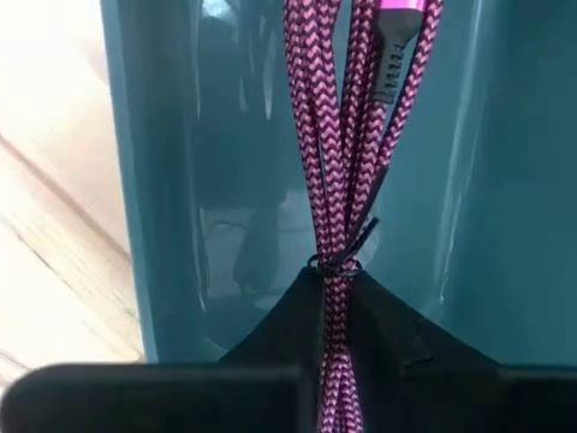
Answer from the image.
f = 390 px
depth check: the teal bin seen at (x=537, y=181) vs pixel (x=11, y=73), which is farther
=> the teal bin seen at (x=537, y=181)
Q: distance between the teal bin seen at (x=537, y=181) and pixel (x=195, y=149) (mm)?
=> 126 mm
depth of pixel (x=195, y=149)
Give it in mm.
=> 138 mm
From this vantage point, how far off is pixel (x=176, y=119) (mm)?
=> 132 mm
